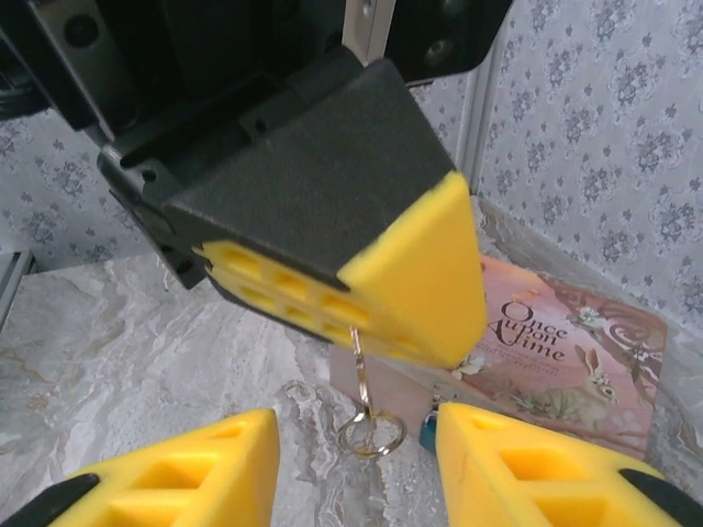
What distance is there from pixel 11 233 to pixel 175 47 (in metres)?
0.66

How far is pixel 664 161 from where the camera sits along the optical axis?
49.3cm

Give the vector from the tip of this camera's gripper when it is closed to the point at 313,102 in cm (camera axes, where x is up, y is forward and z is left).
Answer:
(7.2, 0.3, 1.0)

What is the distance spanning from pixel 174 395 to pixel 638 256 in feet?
1.86

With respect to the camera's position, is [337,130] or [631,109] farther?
[631,109]

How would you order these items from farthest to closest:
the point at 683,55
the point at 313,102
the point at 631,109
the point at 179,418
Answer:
1. the point at 631,109
2. the point at 683,55
3. the point at 179,418
4. the point at 313,102

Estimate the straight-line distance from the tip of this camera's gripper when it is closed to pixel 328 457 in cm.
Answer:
28.3

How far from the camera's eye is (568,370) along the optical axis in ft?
1.03

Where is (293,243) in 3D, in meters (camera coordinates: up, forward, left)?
(0.004, 0.079, 0.011)

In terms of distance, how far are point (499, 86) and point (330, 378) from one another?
57.5cm

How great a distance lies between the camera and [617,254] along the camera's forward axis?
57.2 centimetres

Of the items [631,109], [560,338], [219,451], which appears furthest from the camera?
[631,109]

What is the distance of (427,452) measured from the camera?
1.153 feet

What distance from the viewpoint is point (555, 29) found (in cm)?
59.5

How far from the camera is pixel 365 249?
7.9cm

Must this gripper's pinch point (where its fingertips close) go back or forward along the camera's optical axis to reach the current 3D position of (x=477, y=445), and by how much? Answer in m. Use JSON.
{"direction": "back", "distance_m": 0.023}

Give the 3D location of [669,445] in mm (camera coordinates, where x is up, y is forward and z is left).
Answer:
(-154, 360, -268)

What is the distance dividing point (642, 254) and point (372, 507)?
0.46m

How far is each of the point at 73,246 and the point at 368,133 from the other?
2.209ft

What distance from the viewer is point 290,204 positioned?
3.19 inches

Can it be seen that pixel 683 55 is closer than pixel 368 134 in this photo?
No

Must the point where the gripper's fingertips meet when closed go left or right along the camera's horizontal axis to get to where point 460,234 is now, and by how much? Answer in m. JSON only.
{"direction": "right", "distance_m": 0.021}

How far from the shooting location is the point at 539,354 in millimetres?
330

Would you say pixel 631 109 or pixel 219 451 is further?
pixel 631 109

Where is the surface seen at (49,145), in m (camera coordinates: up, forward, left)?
(0.153, 0.546, 0.390)

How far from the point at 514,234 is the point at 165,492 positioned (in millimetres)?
669

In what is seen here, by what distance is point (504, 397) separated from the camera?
0.966 feet
